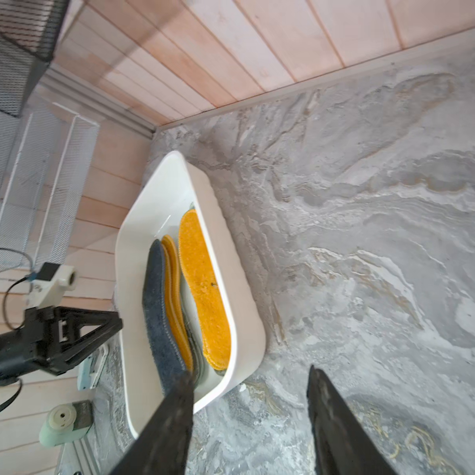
Measured along the approach axis, the fingertips are short of the yellow insole at (172, 301) by 27.8 centimetres.
To be in line with the yellow insole at (172, 301), the fingertips should slide 13.5 centimetres left.
